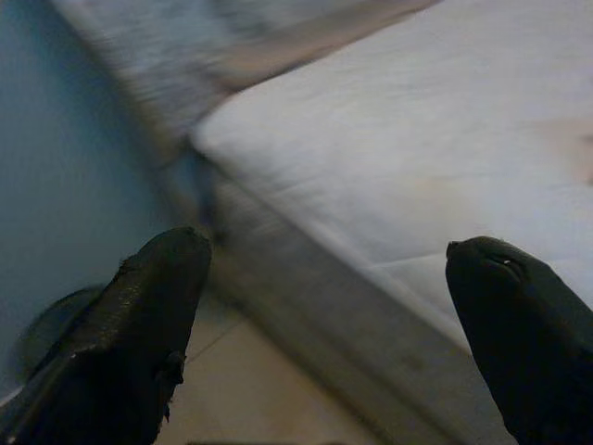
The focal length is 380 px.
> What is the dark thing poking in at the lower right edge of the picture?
A black gripper finger
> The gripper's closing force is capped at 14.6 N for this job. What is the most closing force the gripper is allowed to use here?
The closing force is capped at 14.6 N.
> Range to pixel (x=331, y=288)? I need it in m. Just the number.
0.503
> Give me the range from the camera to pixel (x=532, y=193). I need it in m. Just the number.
0.377
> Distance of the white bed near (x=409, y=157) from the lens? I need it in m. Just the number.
0.463
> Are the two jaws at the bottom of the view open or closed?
Open
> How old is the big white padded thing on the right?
The photo doesn't show how old it is, so I can't tell.
